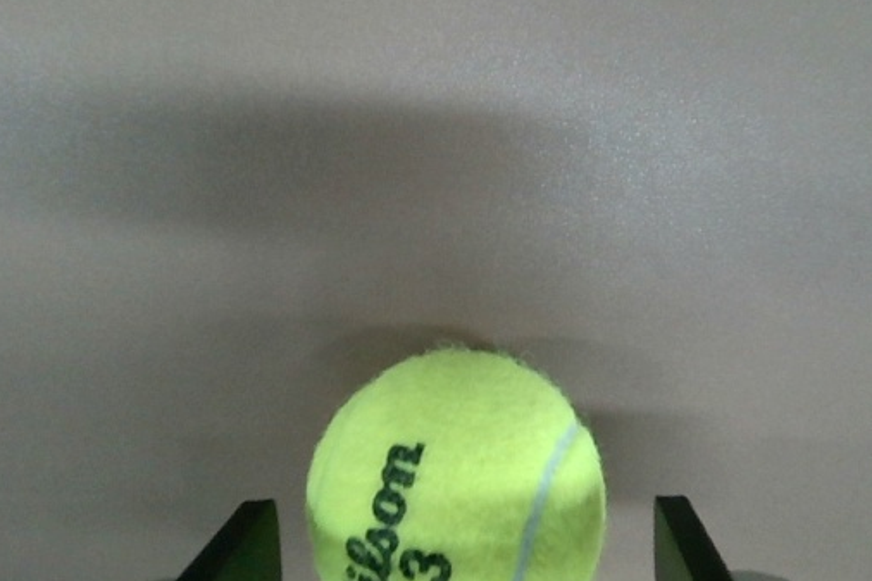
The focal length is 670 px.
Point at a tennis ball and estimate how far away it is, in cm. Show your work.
Location: (459, 492)
Endpoints: (307, 509), (604, 509)
Span in pixels = 604 - 307 = 297 px
Actual span: about 6.2 cm
Distance = focal length * actual span / span in pixels = 670 * 6.2 / 297 = 14.0 cm
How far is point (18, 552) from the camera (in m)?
0.179
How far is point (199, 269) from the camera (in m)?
0.170
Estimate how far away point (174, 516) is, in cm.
18.2
